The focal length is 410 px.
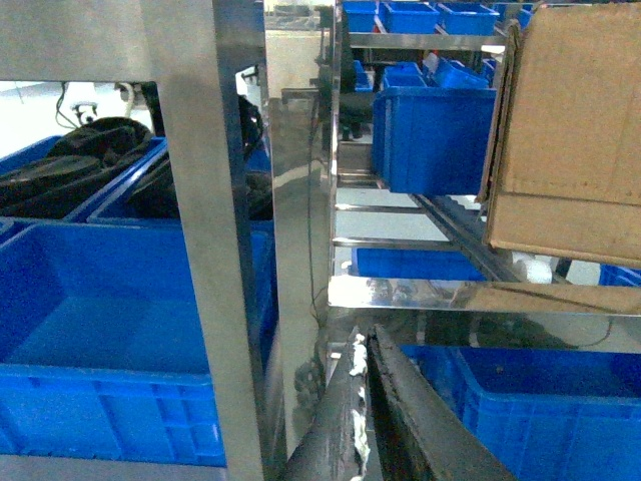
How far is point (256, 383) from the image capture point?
0.36m

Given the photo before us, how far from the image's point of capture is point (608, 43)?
0.996 ft

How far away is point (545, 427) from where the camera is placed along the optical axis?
54.4 centimetres

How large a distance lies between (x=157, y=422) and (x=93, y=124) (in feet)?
2.70

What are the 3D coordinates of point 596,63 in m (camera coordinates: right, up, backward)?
(0.204, 0.143, -0.309)

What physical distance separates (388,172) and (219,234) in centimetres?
51.9

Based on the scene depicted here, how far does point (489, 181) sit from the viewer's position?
371 mm

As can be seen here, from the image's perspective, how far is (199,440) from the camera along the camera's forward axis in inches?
18.40

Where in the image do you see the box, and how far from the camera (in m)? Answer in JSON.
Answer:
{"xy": [571, 131], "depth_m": 0.326}

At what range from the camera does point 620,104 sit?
12.21 inches

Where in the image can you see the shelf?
(481, 295)

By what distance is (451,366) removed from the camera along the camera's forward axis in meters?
0.64

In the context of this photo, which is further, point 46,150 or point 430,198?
point 46,150

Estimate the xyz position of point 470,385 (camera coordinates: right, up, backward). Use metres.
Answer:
(0.192, -0.188, -0.555)

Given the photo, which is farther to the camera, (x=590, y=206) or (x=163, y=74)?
(x=590, y=206)

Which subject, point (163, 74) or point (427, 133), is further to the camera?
point (427, 133)

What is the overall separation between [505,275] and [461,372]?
27.2 cm

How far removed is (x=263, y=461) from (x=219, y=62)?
383 millimetres

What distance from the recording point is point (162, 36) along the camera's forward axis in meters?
0.21
